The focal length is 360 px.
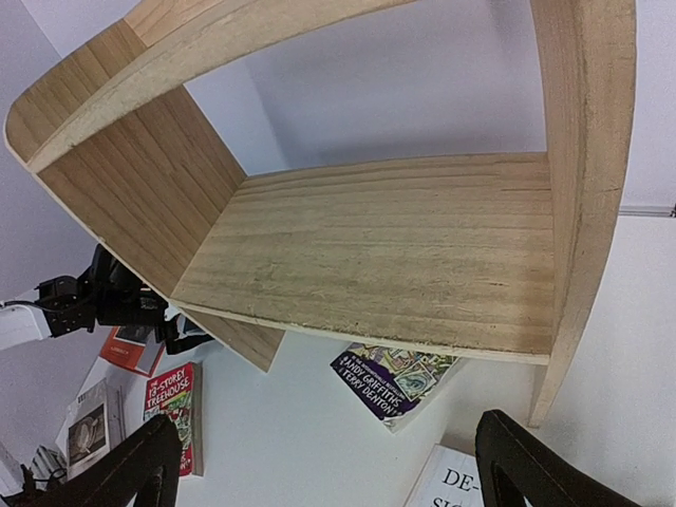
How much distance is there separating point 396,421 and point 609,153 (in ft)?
1.216

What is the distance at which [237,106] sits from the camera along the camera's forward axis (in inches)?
23.52

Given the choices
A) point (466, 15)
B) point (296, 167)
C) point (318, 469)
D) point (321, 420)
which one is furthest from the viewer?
point (296, 167)

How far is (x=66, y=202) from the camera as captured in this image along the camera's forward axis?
27.4 cm

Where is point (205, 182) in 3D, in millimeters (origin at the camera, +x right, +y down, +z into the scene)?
(-153, -88, 419)

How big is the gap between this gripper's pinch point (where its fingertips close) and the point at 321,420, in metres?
0.389

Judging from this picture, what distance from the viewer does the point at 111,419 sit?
0.549 m

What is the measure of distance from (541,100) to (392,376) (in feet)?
1.342

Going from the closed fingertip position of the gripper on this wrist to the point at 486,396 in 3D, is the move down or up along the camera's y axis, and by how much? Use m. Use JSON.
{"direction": "down", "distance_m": 0.115}

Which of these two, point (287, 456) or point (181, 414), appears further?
point (181, 414)

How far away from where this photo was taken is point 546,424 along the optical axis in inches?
12.77

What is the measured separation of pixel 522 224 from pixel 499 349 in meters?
0.104

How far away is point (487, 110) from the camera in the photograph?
0.444 metres

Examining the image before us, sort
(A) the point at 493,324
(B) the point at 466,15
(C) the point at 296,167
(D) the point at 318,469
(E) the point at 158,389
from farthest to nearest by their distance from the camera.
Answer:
1. (C) the point at 296,167
2. (E) the point at 158,389
3. (D) the point at 318,469
4. (B) the point at 466,15
5. (A) the point at 493,324

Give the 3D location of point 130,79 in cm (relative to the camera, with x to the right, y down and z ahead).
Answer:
(-8.1, -7.1, 12.1)

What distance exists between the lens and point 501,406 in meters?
0.362

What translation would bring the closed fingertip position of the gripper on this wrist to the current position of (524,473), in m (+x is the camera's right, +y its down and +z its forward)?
(0.045, -0.002, -0.028)

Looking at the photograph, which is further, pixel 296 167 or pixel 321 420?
pixel 296 167

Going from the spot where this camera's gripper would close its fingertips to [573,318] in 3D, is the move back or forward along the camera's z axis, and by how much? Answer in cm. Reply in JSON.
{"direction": "forward", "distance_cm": 5.3}

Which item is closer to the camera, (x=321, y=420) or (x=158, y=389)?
(x=321, y=420)

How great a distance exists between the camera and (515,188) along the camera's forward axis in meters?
0.276

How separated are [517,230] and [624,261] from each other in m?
0.297

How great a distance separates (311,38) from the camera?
0.448 metres

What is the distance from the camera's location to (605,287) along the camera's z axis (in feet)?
1.251

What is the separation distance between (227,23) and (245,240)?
308mm

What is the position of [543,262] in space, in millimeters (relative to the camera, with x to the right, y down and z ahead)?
(149, 6, 226)

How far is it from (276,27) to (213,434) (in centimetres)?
55.0
